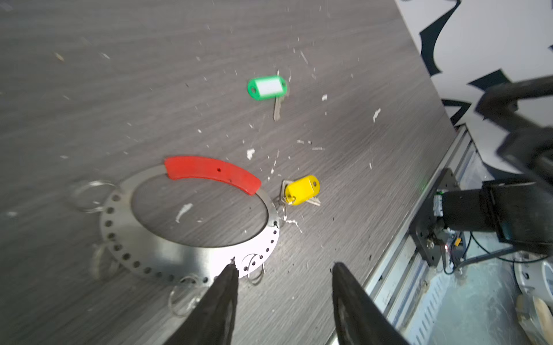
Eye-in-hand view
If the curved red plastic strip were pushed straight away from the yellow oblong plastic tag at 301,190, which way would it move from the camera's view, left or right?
Left.
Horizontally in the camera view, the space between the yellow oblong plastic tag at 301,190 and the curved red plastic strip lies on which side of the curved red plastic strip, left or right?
Right.
